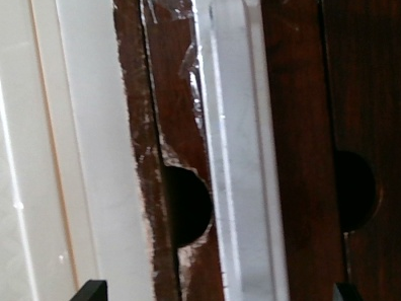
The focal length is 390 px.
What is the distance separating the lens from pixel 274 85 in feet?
0.597

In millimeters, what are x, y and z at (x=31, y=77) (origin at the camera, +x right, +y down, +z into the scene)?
(-83, -37, 206)

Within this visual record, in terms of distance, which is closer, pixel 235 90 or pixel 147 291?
pixel 235 90

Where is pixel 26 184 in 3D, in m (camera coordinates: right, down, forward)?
(-0.089, 0.018, 0.213)

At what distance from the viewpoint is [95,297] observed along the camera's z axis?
5.54 inches

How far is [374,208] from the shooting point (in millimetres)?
185

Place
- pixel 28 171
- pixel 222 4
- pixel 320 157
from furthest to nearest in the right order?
pixel 28 171
pixel 320 157
pixel 222 4

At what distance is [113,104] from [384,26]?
0.138 metres

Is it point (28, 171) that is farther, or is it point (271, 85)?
point (28, 171)

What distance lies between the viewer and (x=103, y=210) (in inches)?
8.34

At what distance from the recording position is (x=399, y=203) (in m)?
0.183

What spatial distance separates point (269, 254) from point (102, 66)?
12.3cm

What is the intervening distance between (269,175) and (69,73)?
0.112 metres

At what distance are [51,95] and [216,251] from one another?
11.4cm

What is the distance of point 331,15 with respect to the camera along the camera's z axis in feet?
0.581

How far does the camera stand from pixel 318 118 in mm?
182

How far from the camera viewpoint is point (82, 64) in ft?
0.665
